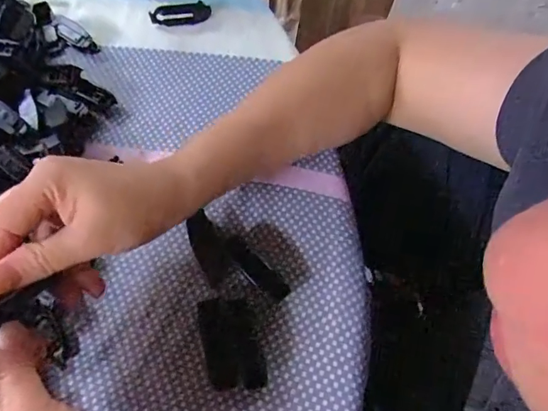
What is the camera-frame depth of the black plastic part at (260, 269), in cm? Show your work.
Edges: (225, 241), (286, 296)
Real span across the line of sight ≈ 5.7 cm
Span in pixels = √((286 − 225)² + (296 − 241)²) = 82 px
Focal length ≈ 450 px
Distance = focal length × real span ÷ span in pixels = 450 × 5.7 ÷ 82 = 31.3 cm
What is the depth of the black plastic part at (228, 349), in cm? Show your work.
Edges: (217, 297), (234, 388)
Real span across the line of sight ≈ 6.0 cm
Span in pixels = √((234 − 217)² + (388 − 297)²) = 93 px
Distance = focal length × real span ÷ span in pixels = 450 × 6.0 ÷ 93 = 29.0 cm
